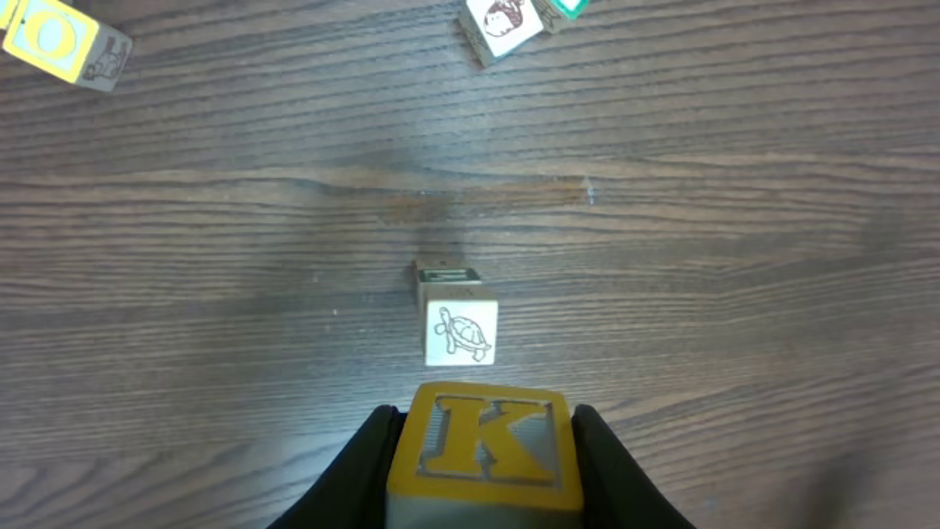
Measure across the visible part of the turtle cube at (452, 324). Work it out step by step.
True size ~ 3.1 cm
Edges: (423, 324), (497, 324)
Apparent size = 497 - 423 = 74 px
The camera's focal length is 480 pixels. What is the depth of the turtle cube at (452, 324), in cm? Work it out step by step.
Depth = focal length * true size / apparent size = 480 * 3.1 / 74 = 20.1 cm
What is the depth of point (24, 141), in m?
0.237
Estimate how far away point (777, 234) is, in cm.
32.4
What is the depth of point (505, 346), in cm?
30.7
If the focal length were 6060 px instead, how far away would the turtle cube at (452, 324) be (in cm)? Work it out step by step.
Depth = focal length * true size / apparent size = 6060 * 3.1 / 74 = 253.9 cm
